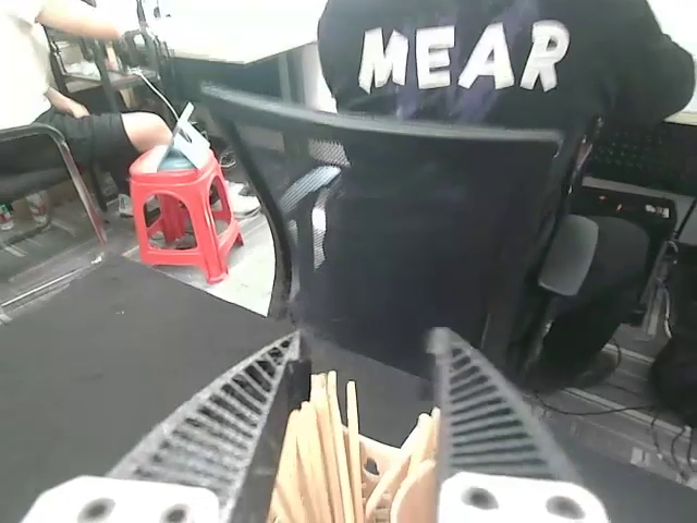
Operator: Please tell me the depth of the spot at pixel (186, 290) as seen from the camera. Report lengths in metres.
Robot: 0.609 metres.
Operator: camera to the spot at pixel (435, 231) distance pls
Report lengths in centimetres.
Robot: 62.0 centimetres.
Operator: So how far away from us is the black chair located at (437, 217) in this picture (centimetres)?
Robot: 60.5 centimetres.
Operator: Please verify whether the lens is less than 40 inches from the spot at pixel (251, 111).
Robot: Yes.
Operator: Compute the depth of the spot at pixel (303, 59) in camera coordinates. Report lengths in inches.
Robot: 66.8 inches.
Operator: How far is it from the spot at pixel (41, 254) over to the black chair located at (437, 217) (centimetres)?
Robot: 153.5 centimetres.
